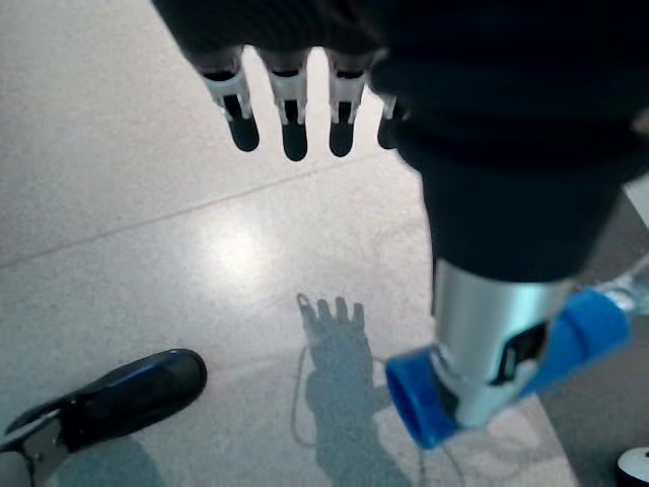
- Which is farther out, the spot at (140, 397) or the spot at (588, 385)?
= spot at (588, 385)
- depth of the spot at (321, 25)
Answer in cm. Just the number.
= 7.4
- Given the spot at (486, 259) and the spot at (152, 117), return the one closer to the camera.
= spot at (486, 259)
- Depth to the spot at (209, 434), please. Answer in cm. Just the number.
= 35.8
